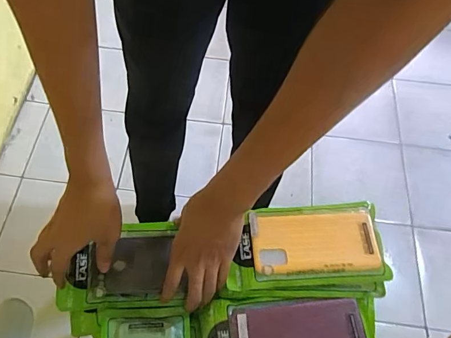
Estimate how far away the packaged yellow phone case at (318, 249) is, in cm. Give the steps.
Edge pixels: (230, 270), (392, 272)
Actual size ≈ 21.4 cm
Apparent size = √((392 − 230)² + (272 − 270)²) = 162 px
Focal length ≈ 390 px
Depth = focal length × actual size ÷ apparent size = 390 × 21.4 ÷ 162 = 51.5 cm
